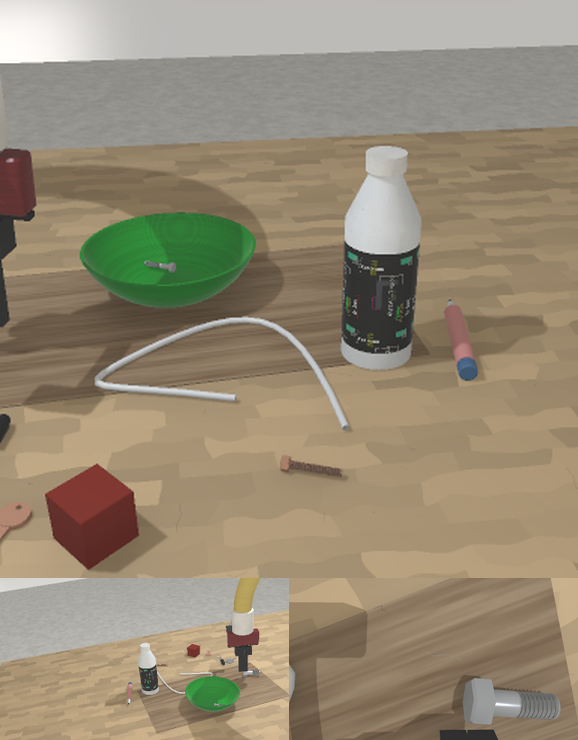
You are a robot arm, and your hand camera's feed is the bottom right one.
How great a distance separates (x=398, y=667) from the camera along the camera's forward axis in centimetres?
13.9

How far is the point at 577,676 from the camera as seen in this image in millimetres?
151

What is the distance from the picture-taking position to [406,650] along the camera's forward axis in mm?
137

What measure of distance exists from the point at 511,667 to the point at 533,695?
2.1cm

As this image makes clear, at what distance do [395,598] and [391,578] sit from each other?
10 mm

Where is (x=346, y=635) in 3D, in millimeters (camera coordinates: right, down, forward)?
(-49, -13, 132)

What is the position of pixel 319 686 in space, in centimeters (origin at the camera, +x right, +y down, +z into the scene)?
(-6.9, 1.7, 14.0)

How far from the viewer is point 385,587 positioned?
0.127 metres

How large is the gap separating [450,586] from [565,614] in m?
0.071

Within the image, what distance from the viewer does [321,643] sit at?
132 mm

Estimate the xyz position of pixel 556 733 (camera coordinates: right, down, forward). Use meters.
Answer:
(0.086, 0.052, 0.161)

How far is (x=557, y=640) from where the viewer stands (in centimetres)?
14.1

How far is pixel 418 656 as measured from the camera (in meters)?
0.138

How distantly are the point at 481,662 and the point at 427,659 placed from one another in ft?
0.111

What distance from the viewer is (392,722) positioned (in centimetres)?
15.0

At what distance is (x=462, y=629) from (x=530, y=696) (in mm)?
56

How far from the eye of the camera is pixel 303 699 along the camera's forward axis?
141mm

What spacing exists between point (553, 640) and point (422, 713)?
9.3cm
